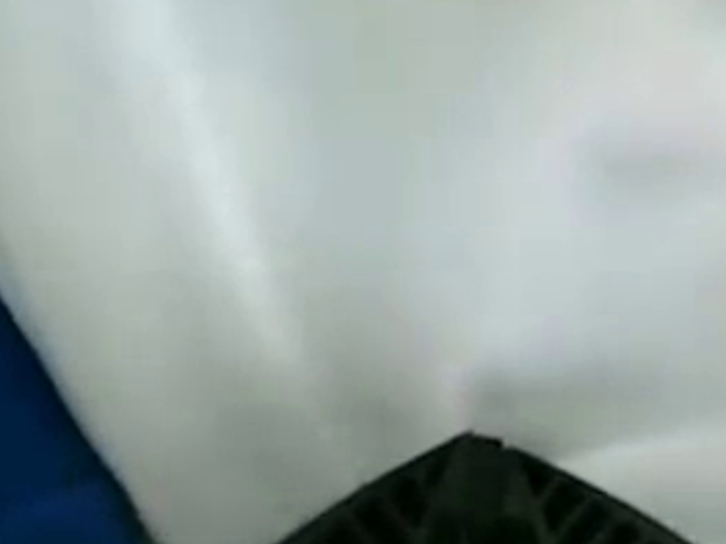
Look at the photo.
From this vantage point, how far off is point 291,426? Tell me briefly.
About 12.7 cm.

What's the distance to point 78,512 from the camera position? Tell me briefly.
13.2 cm, roughly.

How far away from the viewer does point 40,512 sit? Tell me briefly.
Looks like 13.2 cm.

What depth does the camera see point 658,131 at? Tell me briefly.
Roughly 11.5 cm.

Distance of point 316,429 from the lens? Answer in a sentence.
Its depth is about 12.7 cm.

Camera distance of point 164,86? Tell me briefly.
About 12.3 cm from the camera.

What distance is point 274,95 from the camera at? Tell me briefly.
12.1 cm or so.

